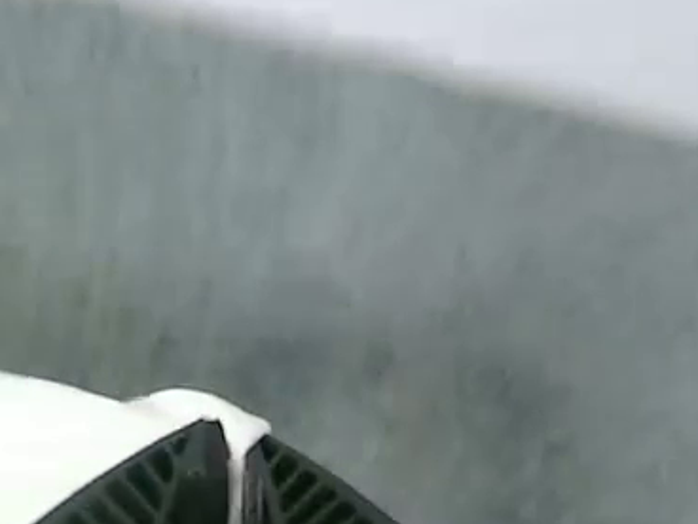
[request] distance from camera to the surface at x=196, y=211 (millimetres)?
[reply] about 362 mm
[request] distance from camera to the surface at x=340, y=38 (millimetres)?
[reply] about 408 mm
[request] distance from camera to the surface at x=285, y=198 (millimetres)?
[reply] about 374 mm
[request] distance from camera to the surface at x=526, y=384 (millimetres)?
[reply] about 365 mm
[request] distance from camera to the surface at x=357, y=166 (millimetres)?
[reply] about 387 mm
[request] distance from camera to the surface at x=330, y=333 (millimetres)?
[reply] about 355 mm
